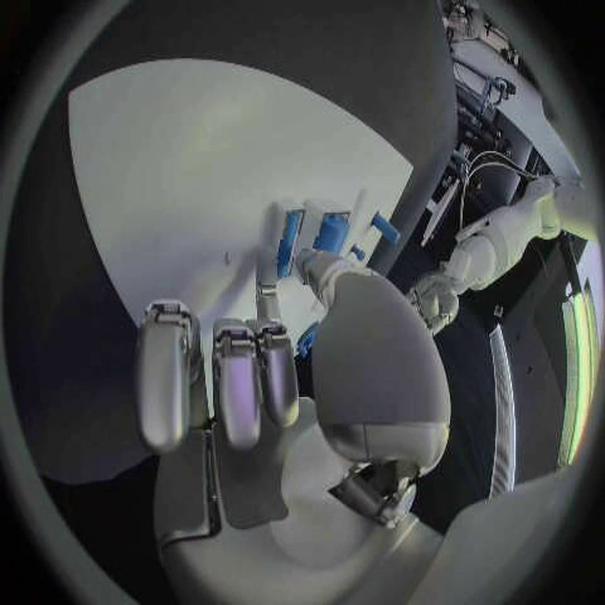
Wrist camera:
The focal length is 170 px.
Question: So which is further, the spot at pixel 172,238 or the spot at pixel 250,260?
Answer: the spot at pixel 250,260

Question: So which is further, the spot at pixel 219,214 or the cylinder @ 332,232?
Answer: the cylinder @ 332,232

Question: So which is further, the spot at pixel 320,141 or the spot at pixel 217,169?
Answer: the spot at pixel 320,141

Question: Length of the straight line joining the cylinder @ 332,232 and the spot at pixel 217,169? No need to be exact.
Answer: about 0.10 m

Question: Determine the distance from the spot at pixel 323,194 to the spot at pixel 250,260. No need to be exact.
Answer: about 0.08 m

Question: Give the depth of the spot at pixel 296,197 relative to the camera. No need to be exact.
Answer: about 0.13 m

